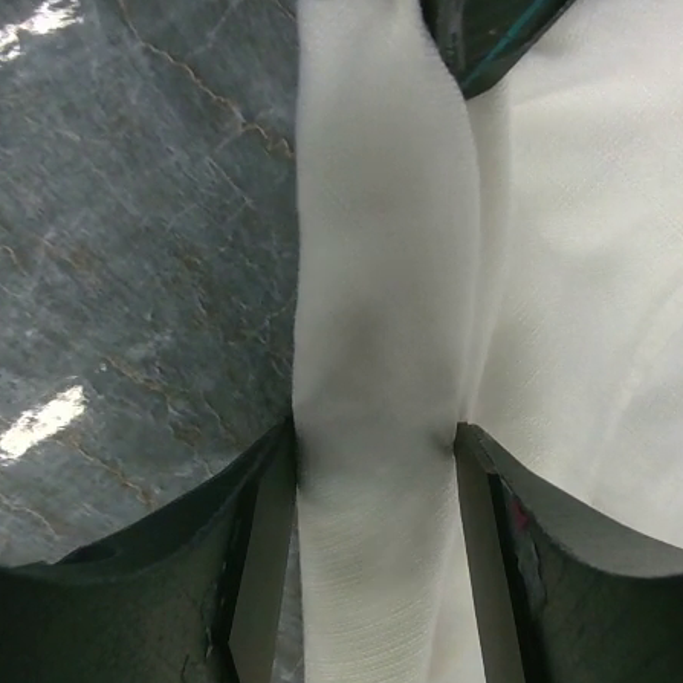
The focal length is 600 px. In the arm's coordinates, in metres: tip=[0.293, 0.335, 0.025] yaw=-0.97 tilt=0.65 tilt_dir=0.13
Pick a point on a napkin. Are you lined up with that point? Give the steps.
Napkin: pixel (662, 263)
Spot straight below the gripper: (371, 434)
Offset right in the image ≈ 0.088 m
Offset up in the image ≈ 0.038 m
Image right, in the arm's axes = (cos(yaw), sin(yaw)) = (cos(-0.97), sin(-0.97)) = (0.565, -0.825)
Image up, in the arm's axes = (-sin(yaw), cos(yaw)) = (0.825, 0.565)
Move = offset right × image right + offset up × image up = 0.088 × (0.565, -0.825) + 0.038 × (0.825, 0.565) = (0.081, -0.051) m
New position = tip + move = (0.293, 0.335) + (0.081, -0.051) = (0.374, 0.284) m
Distance to move = √(0.081² + (-0.051)²) = 0.096 m
Lined up (within 0.02 m)? 0.096 ≥ 0.02, so no
